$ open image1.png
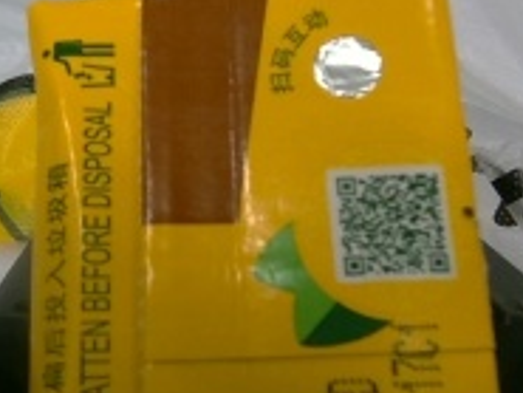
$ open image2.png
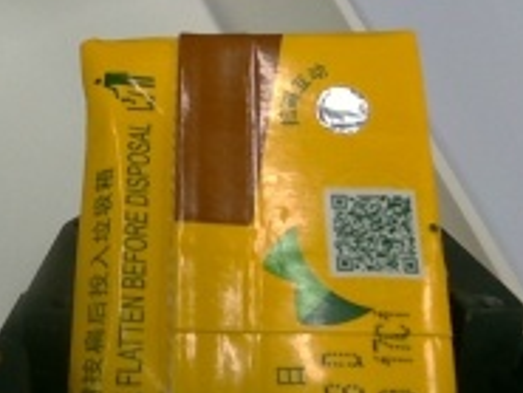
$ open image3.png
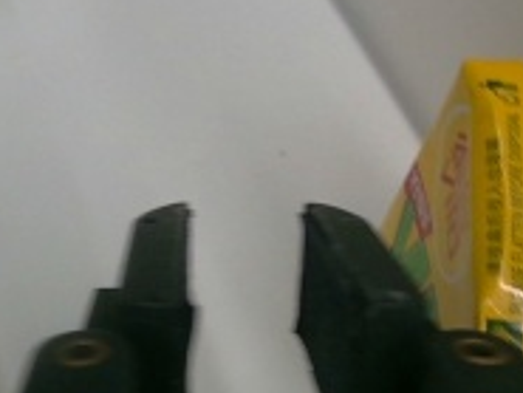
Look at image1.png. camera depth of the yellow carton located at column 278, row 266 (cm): 6.8
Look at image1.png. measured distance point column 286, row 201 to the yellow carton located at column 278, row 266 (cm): 0.8
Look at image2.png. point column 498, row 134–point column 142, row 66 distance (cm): 26.8
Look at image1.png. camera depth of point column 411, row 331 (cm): 6.7
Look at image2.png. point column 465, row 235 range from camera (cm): 20.9
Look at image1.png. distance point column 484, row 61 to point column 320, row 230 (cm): 11.3
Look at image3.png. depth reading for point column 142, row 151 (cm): 23.2
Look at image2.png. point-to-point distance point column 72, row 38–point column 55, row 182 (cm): 8.2
